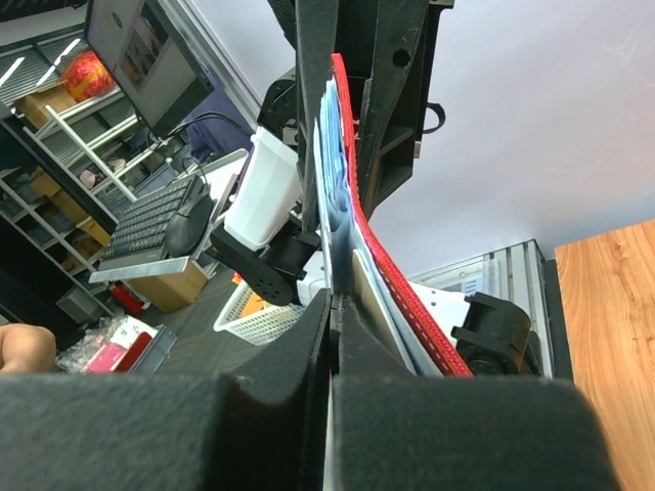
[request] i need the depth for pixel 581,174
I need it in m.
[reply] Approximately 0.638 m.
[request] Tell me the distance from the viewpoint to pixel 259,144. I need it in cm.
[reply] Roughly 40.3 cm.
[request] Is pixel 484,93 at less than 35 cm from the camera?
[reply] no
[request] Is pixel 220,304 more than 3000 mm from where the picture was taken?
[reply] yes
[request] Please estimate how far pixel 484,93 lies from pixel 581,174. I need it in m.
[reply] They're about 0.195 m apart.
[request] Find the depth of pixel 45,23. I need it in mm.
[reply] It's about 4105 mm away.
